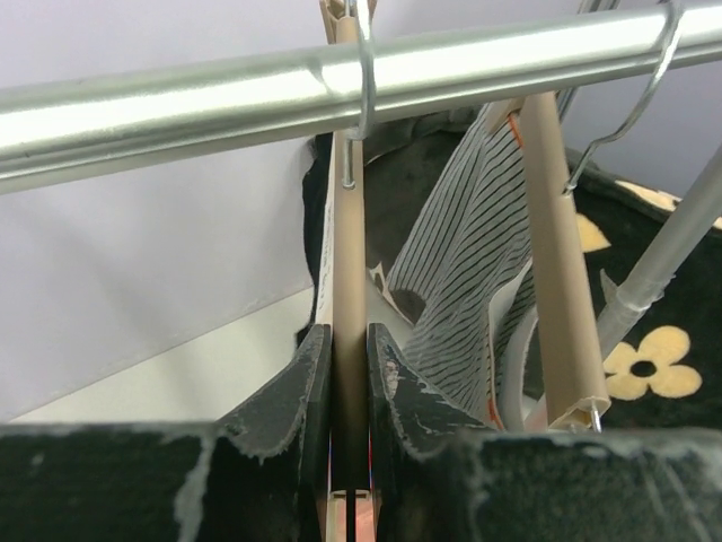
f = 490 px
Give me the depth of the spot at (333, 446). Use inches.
About 4.6 in

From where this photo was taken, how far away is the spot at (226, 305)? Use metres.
About 0.675 m

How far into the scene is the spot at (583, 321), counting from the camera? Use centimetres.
About 17.3 cm

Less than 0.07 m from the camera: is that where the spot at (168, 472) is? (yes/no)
Yes

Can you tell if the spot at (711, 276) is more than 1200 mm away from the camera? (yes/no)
No

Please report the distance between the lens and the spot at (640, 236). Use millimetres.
About 491 mm

